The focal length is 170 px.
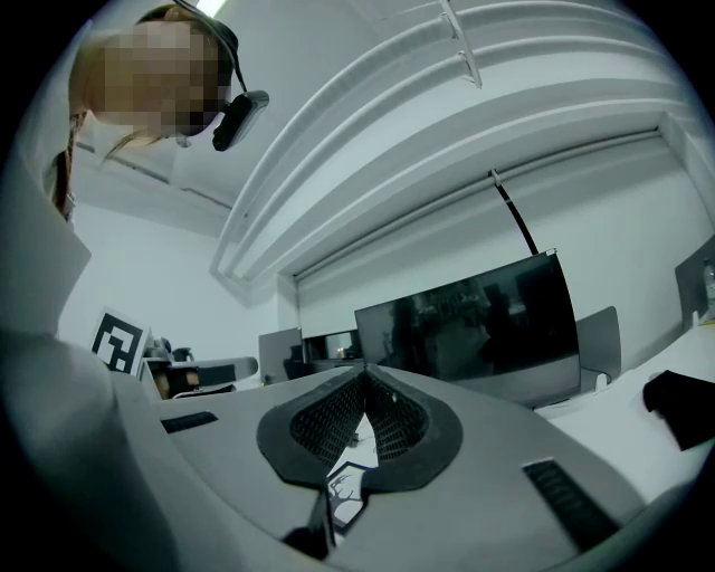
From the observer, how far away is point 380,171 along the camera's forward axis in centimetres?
84.8

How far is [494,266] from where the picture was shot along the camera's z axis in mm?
672

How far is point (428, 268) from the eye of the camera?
2.843ft

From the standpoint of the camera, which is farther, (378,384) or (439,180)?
(439,180)

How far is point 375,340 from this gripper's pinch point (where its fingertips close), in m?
0.432

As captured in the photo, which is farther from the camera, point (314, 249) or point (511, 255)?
point (314, 249)

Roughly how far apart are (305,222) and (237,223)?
1.715ft

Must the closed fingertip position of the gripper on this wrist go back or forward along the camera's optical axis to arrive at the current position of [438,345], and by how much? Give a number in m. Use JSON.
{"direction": "forward", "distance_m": 0.303}

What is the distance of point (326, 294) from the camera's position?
4.276ft

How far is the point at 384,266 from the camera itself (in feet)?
3.375

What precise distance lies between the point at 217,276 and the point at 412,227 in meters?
2.157

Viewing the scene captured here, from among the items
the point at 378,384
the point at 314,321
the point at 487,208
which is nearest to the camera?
the point at 378,384

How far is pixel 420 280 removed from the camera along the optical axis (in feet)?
2.900

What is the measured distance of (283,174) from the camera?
67.78 inches

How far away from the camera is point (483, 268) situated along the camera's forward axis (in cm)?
70.2

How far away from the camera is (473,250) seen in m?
0.738

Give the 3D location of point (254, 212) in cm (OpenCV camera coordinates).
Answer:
(-159.9, -107.0, 208.0)

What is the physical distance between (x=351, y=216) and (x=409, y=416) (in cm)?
103.3

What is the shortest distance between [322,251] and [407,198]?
720 millimetres

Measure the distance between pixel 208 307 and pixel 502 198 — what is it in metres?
2.642

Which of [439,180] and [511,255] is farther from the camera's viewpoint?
[439,180]

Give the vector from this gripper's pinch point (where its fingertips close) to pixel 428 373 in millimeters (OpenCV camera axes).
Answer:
(183, 187, 307)

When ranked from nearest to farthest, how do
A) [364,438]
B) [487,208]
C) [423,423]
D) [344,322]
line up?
[423,423], [364,438], [487,208], [344,322]

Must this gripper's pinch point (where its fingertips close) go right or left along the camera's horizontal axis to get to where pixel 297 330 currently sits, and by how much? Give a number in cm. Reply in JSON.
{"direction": "left", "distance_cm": 34.3}

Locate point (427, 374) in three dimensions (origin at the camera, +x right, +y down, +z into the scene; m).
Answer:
(0.174, 0.244, 0.415)

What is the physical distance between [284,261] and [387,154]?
3.774 ft

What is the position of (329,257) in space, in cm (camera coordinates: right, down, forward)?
(-27.4, -22.5, 128.9)
